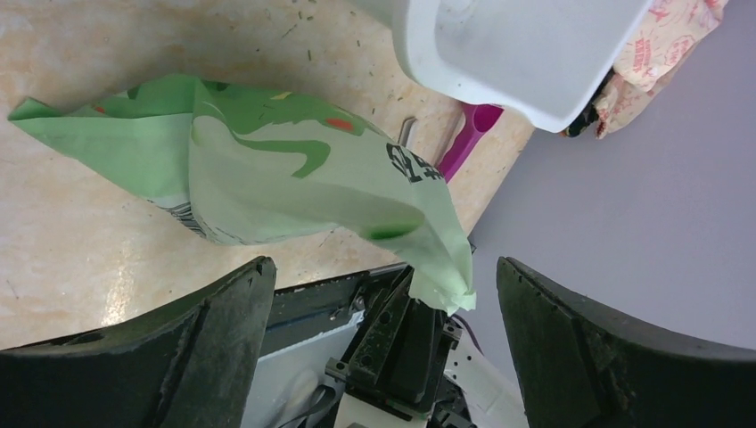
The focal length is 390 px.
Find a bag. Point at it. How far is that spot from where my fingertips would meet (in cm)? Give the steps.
Where the fingertips would meet: at (384, 264), depth ≈ 14.9 cm
Bag: at (266, 167), depth ≈ 16.6 cm
Ahead = object depth - fingertip depth = 16.6 - 14.9 = 1.7 cm
Right of the fingertips ≈ -5.1 cm
Down from the fingertips ≈ -4.0 cm
Straight-line distance = √(ahead² + right² + down²) = √(1.7² + (-5.1)² + (-4.0)²) = 6.7 cm
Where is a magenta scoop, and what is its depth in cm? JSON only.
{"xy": [481, 115], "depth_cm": 50.9}
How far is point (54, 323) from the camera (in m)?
0.300
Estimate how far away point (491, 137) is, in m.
0.640
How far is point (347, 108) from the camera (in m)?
0.379
